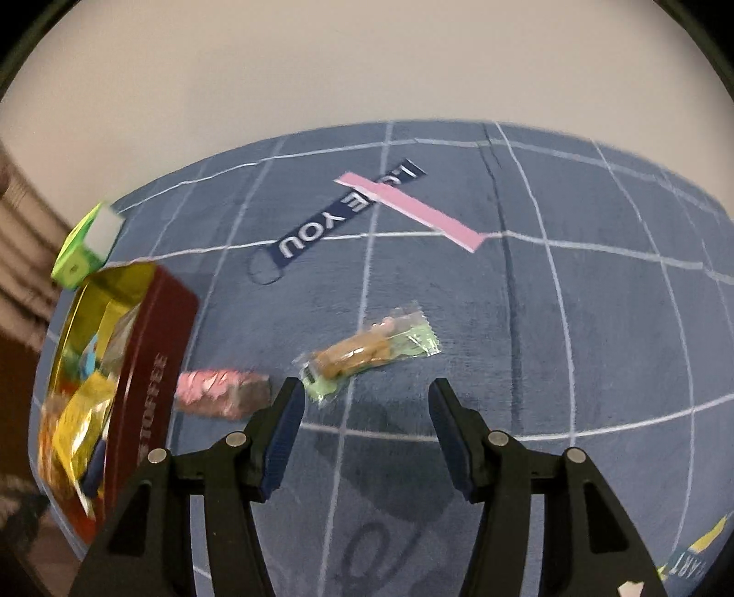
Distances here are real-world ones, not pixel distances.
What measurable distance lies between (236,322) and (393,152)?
19.7cm

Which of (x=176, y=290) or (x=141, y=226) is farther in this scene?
(x=141, y=226)

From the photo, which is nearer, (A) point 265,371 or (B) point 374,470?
(B) point 374,470

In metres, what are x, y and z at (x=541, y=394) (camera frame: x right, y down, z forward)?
(0.092, 0.043, 0.122)

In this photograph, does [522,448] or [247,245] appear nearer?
[522,448]

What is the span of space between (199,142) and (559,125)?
46.3 centimetres

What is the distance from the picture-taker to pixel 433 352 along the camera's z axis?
144 mm

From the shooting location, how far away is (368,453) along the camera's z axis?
0.419ft

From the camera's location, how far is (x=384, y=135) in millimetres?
248

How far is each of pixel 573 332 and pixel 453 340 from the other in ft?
0.248

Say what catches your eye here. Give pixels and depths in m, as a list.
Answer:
- pink pack [218,397]: 0.122 m
- green pack [367,356]: 0.140 m
- tin [147,368]: 0.141 m
- table [574,322]: 0.134 m

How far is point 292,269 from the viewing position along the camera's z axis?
0.617 ft

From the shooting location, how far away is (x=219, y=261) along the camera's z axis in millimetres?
208

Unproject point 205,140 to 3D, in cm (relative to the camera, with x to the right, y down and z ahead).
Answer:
(-22.4, -23.9, 29.4)

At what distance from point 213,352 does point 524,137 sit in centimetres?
34.2

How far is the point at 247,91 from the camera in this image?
23.4 cm

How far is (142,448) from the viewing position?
0.413 feet

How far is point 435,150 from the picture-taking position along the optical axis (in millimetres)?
222
